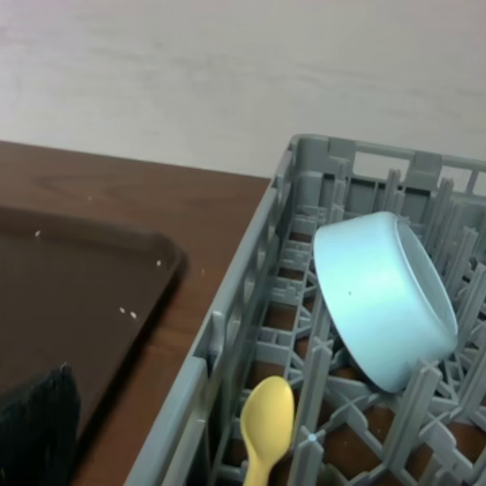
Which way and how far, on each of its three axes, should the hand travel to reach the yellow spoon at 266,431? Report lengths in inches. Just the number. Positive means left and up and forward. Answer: [0, -5, 4]
